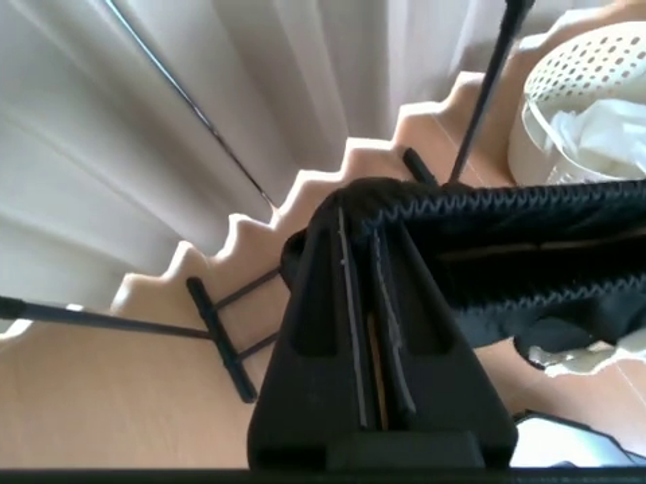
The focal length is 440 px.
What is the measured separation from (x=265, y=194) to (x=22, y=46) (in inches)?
28.31

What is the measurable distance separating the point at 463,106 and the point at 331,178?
464 mm

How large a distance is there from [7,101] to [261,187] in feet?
2.115

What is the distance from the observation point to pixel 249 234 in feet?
4.348

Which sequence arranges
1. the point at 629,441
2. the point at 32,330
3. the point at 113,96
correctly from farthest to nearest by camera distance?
the point at 32,330 > the point at 629,441 > the point at 113,96

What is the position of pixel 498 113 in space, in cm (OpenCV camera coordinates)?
(53.7, -39.3, 132.4)

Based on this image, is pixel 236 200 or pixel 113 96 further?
pixel 236 200

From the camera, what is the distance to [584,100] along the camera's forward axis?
46.31 inches

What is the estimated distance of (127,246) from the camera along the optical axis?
111.2cm

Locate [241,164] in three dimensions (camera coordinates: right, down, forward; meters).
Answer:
(-0.191, -0.183, 1.027)

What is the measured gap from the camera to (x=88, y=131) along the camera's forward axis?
2.346ft

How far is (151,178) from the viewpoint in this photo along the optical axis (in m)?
0.912

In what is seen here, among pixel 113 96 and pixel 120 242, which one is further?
pixel 120 242

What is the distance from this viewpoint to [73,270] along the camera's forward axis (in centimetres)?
105.7

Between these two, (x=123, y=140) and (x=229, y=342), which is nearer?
(x=123, y=140)

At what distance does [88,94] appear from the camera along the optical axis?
0.658 meters

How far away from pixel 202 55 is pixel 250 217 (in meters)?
0.642

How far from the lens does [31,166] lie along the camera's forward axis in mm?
710

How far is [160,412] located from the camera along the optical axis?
1.224 metres

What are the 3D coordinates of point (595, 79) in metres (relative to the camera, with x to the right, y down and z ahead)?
(0.715, -0.426, 1.129)

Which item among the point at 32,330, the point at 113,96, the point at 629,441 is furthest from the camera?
the point at 32,330

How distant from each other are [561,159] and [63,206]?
1050mm

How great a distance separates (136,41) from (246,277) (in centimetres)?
78.2
